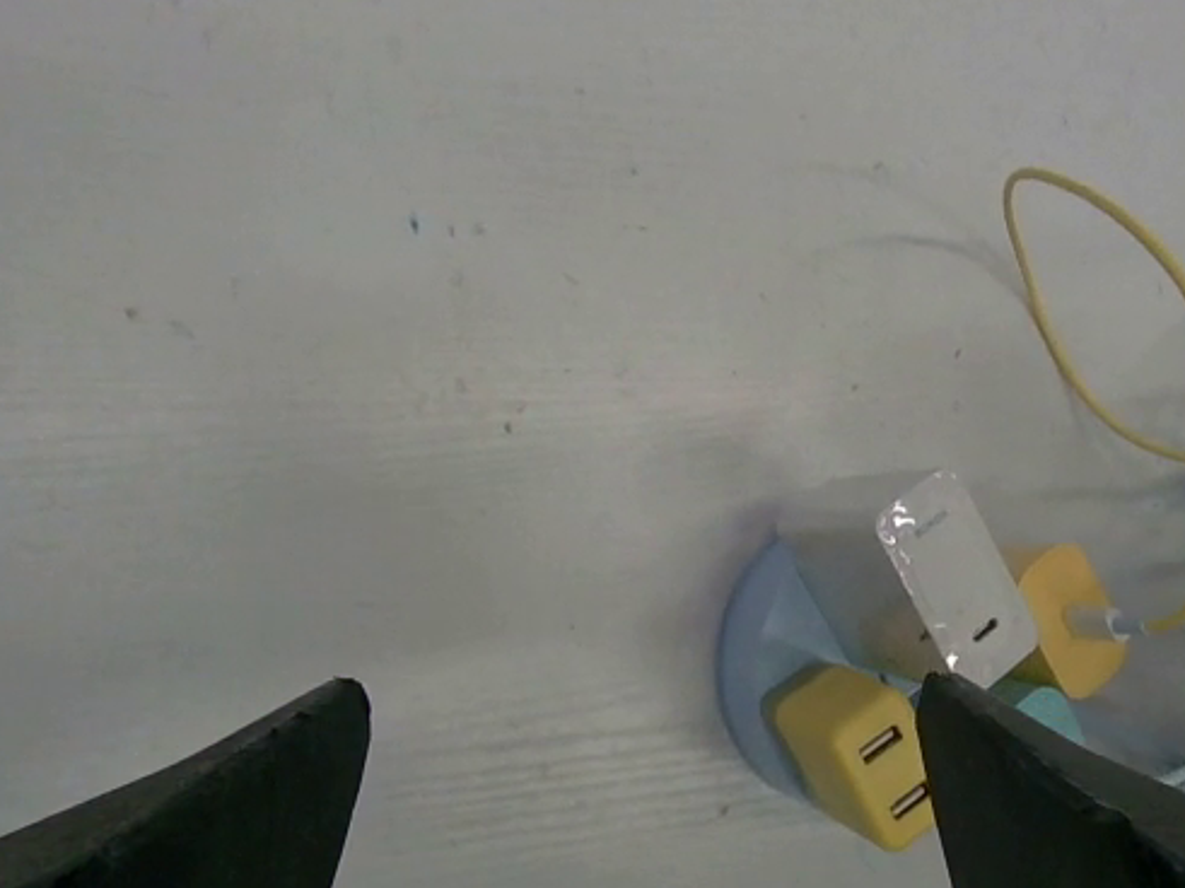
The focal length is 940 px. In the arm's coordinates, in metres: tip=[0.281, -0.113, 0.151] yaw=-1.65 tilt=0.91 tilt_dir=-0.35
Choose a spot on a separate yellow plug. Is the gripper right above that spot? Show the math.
Separate yellow plug: pixel (850, 727)
Spot straight below the gripper: (506, 623)
Gap right in the picture ≈ 0.077 m
Gap up in the picture ≈ -0.023 m
Picture right, in the arm's axes = (cos(yaw), sin(yaw)) = (cos(-1.65), sin(-1.65)) = (-0.079, -0.997)
Picture up, in the arm's axes = (-sin(yaw), cos(yaw)) = (0.997, -0.079)
Move = gap right × picture right + gap up × picture up = 0.077 × (-0.079, -0.997) + (-0.023) × (0.997, -0.079) = (-0.029, -0.075) m
Target = tip + move = (0.281, -0.113) + (-0.029, -0.075) = (0.252, -0.188) m
Length of the move = √((-0.029)² + (-0.075)²) = 0.080 m
Lined up (within 0.02 m)? 0.080 ≥ 0.02, so no
